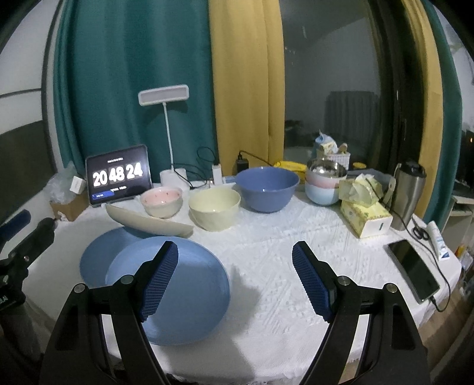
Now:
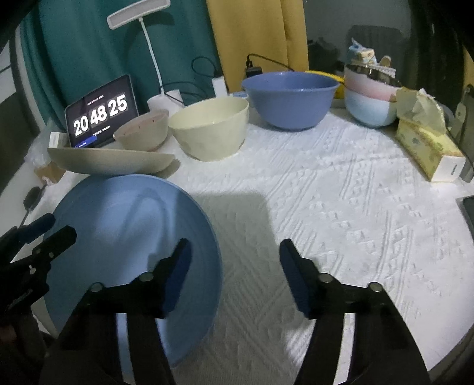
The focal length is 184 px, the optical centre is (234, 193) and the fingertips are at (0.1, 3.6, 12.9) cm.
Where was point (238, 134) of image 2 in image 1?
[233, 215]
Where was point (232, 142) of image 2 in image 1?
[229, 221]
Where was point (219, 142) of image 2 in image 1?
[222, 221]
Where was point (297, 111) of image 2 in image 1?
[271, 202]
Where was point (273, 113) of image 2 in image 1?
[255, 203]
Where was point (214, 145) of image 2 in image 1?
[219, 223]
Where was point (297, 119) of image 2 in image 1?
[270, 206]
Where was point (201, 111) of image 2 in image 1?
[211, 198]
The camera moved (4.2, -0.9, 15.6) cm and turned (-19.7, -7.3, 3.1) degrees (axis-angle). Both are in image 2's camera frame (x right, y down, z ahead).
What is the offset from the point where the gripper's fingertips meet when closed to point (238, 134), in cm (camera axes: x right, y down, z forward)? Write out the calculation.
Match in image 1: (233, 215)
Lens distortion: small
Corrected for the turn = (233, 215) rotated by (19.7, 7.3, -3.1) degrees = (256, 150)
Parallax in x = 256 - 238 = 18 px
Pixels from centre = 256 - 234 = 22 px
Depth = (focal length * move right - pixels from centre * move ahead) / parallax = (184 * 4.2 - 22 * 15.6) / 18 = (772.8 - 343.2) / 18 = 429.6 / 18 = 23.9 cm
Right of the camera ≈ 0.5 cm
Down from the camera ≈ -8.1 cm
From the fingertips = (right, down, depth) - fingertips = (0.5, -8.1, 23.9) - (0.1, 3.6, 12.9) = (0.4, -11.7, 11.0) cm
Between the fingers? no
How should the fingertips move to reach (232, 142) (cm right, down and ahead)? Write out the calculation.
Match in image 1: (229, 221)
Lens distortion: small
Corrected for the turn = (229, 221) rotated by (19.7, 7.3, -3.1) degrees = (253, 157)
Parallax in x = 253 - 232 = 21 px
Pixels from centre = 253 - 234 = 19 px
Depth = (focal length * move right - pixels from centre * move ahead) / parallax = (184 * 4.2 - 19 * 15.6) / 21 = (772.8 - 296.4) / 21 = 476.4 / 21 = 22.7 cm
Right of the camera ≈ -0.3 cm
Down from the camera ≈ -6.5 cm
From the fingertips = (right, down, depth) - fingertips = (-0.3, -6.5, 22.7) - (0.1, 3.6, 12.9) = (-0.4, -10.1, 9.8) cm
Between the fingers? no
